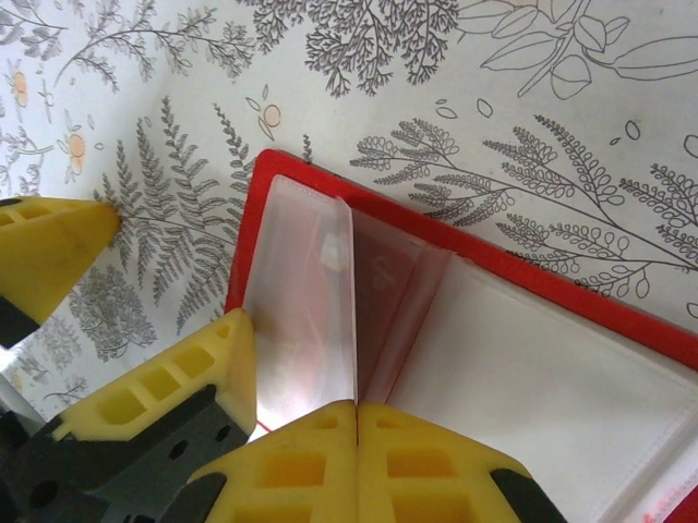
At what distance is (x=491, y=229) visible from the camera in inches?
4.59

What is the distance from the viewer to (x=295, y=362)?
0.504 feet

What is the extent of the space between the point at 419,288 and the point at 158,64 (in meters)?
0.14

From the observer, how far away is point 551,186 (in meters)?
0.11

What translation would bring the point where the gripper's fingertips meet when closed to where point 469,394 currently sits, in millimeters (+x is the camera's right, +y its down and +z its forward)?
(33, 4, 31)

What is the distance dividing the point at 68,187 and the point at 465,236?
0.684 feet

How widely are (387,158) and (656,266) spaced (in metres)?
0.07

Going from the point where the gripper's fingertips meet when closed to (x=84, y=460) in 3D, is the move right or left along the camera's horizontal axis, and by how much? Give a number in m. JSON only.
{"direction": "left", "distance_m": 0.066}

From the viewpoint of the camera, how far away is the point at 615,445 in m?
0.11

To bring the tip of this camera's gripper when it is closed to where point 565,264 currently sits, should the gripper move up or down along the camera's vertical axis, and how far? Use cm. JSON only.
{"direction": "up", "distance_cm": 3.5}

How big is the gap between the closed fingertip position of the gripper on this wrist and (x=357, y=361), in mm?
47

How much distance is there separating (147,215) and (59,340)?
12.7 centimetres

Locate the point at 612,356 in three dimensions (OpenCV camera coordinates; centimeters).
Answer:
(6.4, 2.4, 10.4)

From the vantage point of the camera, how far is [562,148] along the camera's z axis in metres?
0.10

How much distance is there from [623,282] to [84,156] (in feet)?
0.76

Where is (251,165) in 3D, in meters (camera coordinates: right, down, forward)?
(-0.037, -0.035, 0.155)

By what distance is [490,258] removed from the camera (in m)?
0.12

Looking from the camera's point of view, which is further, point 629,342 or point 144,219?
point 144,219

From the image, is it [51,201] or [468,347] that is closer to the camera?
[468,347]

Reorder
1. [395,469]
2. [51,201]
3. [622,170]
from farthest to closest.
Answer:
[51,201] → [622,170] → [395,469]

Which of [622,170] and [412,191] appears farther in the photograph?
[412,191]

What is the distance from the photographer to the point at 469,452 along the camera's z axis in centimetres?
6.8

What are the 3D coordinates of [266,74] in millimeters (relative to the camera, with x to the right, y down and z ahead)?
(-29, -64, 145)

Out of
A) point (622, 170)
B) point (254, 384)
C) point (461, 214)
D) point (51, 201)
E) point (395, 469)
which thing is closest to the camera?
point (395, 469)

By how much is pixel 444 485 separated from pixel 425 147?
0.09 meters

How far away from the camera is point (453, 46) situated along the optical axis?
0.371ft

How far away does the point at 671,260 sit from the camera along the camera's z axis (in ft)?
0.32
